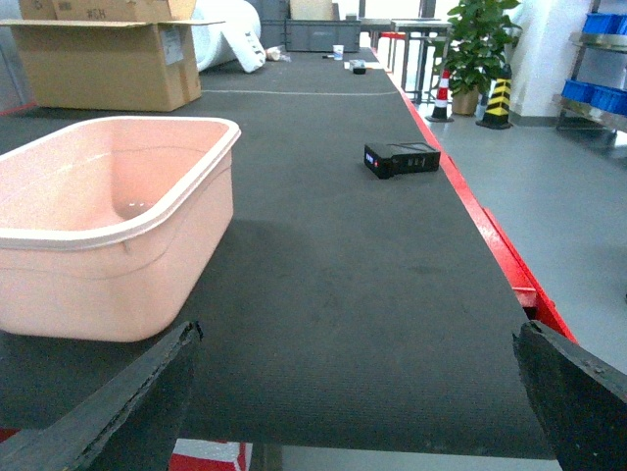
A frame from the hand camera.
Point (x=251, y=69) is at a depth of 1925 mm.
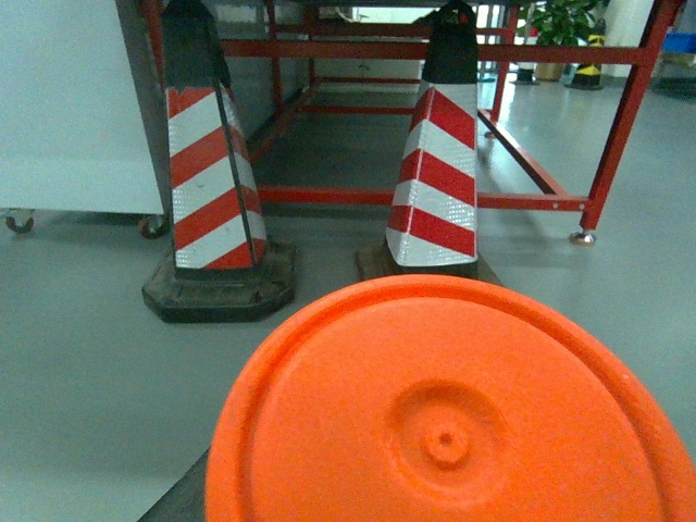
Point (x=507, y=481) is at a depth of 79 mm.
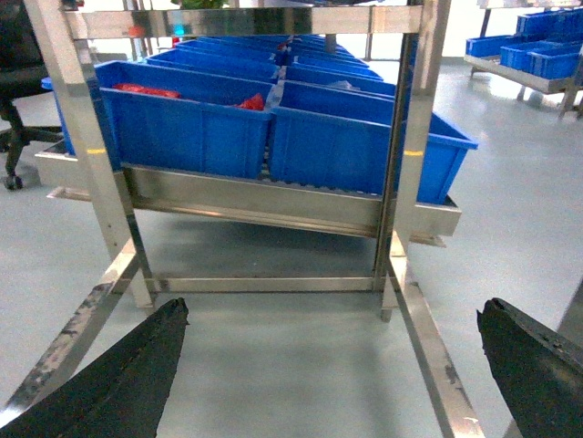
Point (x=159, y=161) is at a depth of 851 mm.
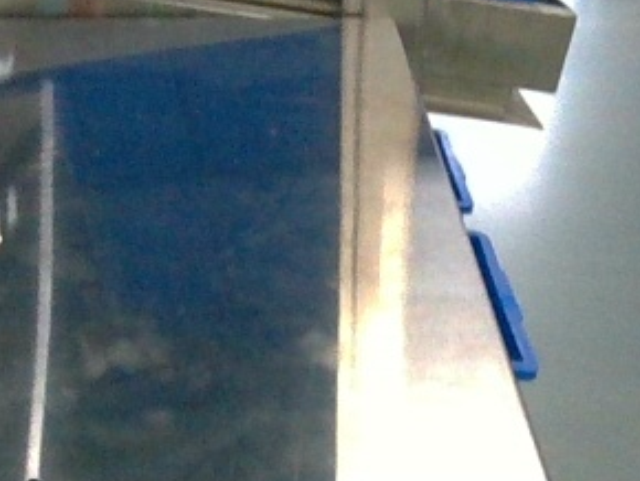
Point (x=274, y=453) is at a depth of 238 mm.
